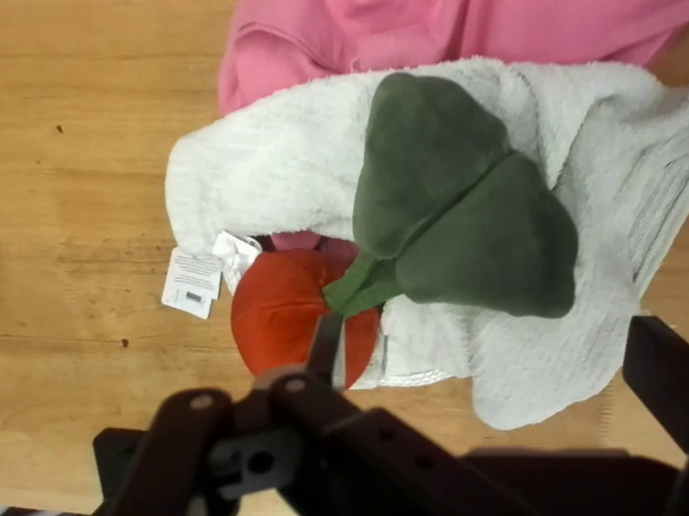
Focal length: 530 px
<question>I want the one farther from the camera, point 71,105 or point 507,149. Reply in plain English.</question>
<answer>Probably point 71,105.</answer>
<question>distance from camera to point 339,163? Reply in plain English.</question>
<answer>About 25.9 centimeters from the camera.</answer>
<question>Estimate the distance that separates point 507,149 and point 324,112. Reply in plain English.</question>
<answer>My estimate is 9.0 centimeters.</answer>
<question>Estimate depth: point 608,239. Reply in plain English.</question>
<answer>The camera is 24.3 centimeters from point 608,239.</answer>
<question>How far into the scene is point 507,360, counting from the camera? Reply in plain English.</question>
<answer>Estimated at 26.4 centimeters.</answer>
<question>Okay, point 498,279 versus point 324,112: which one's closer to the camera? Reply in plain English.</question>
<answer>Point 498,279, I think.</answer>
